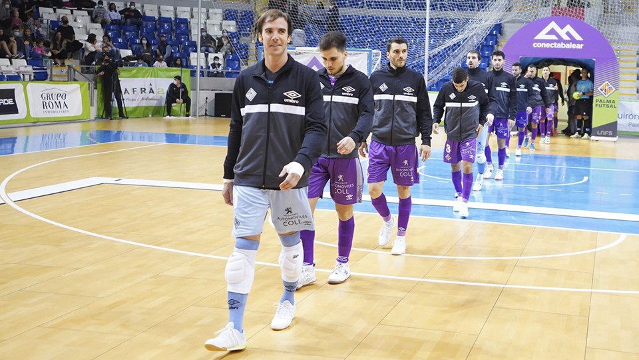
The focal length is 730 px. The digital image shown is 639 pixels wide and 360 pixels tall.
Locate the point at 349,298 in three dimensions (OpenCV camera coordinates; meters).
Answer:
(0.23, 0.91, 5.60)

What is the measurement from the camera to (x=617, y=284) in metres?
6.14

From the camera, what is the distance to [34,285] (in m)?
5.71

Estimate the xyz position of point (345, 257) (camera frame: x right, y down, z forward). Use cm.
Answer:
(22, 65, 609)

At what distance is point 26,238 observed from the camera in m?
7.34

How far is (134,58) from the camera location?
2497 cm

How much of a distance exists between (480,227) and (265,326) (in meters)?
4.30

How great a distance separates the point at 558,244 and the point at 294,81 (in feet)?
14.2

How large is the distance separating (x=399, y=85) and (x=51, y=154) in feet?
30.3

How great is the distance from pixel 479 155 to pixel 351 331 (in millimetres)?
7149

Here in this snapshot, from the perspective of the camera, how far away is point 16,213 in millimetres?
8609

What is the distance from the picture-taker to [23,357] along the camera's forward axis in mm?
4180

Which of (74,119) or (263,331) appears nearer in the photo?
(263,331)

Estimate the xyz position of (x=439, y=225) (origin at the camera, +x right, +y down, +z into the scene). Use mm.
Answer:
(1418, 538, 8578)

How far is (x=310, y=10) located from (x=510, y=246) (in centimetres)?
1794

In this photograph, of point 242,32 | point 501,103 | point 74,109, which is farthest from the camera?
point 242,32

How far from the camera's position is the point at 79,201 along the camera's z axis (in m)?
9.49

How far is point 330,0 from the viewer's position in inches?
955

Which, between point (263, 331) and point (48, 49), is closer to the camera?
point (263, 331)

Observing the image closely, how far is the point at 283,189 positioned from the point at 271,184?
243 mm

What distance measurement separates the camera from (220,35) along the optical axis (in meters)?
28.3

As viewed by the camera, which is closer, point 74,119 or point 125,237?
point 125,237

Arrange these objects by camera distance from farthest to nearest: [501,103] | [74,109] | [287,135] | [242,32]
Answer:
[242,32], [74,109], [501,103], [287,135]
